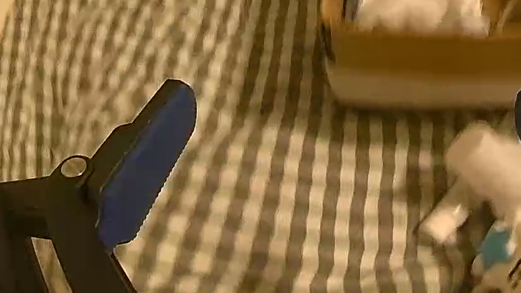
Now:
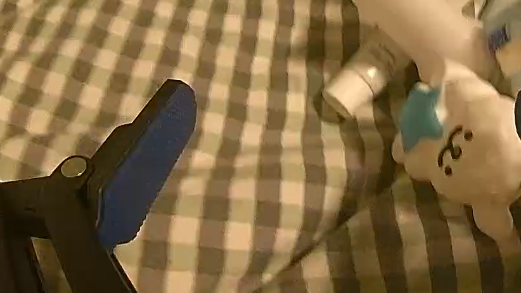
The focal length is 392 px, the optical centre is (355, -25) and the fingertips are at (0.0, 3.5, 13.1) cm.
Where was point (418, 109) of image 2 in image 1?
[494, 242]
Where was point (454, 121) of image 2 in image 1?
out of view
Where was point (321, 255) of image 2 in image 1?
out of view
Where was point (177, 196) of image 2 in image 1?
out of view
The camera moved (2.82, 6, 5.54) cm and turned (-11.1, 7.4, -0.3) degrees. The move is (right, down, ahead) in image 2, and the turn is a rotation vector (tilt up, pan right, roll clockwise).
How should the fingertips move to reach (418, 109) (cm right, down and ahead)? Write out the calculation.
In image 1: (494, 242)
Lens distortion: too large to triangulate
Depth: about 15.2 cm
Right of the camera: about 2.6 cm
Down from the camera: about 5.5 cm
From the fingertips = (right, down, depth) - fingertips = (2.6, 5.5, 15.2) - (0.0, 3.5, 13.1) = (2.6, 2.0, 2.1) cm
Between the fingers? no
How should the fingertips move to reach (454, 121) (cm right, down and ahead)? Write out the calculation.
In image 1: out of view, so can't triangulate
Depth: about 14.1 cm
Right of the camera: about 3.8 cm
Down from the camera: about 5.7 cm
From the fingertips = (right, down, depth) - fingertips = (3.8, 5.7, 14.1) - (0.0, 3.5, 13.1) = (3.8, 2.2, 1.0) cm
Between the fingers? no
